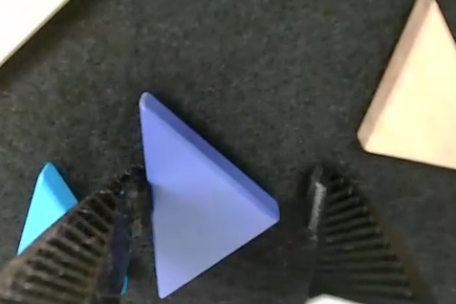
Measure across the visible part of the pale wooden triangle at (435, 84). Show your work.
True size ≈ 3.3 cm
Endpoints: (420, 162), (447, 26)
Size in pixels = √((447 − 420)² + (162 − 26)²) = 139 px
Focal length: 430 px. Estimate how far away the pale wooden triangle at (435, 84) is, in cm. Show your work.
Distance from the camera = focal length × true size / size in pixels = 430 × 3.3 / 139 = 10.2 cm
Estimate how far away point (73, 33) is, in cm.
10.5
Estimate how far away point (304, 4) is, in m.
0.10
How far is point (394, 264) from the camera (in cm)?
8.8
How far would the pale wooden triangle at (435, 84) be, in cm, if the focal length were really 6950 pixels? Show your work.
Distance from the camera = focal length × true size / size in pixels = 6950 × 3.3 / 139 = 165.0 cm
